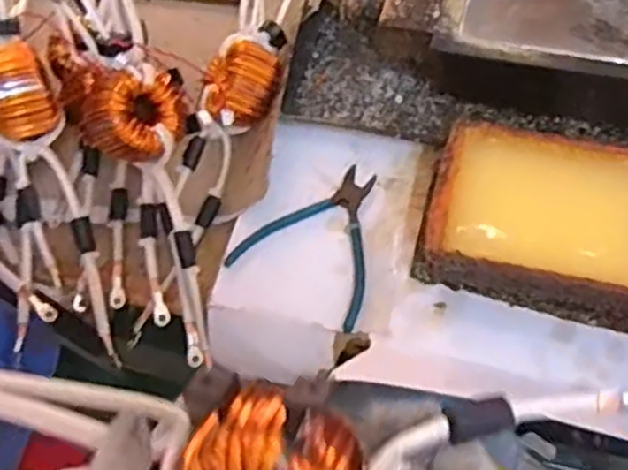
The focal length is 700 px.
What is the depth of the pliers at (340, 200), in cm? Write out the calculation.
Opposite edges: (224, 267), (376, 176)
True size parallel to the image plane ≈ 15.6 cm
Size in pixels = √((376 - 224)² + (267 - 176)²) = 177 px
Distance = focal length · true size / size in pixels = 700 · 15.6 / 177 = 61.7 cm
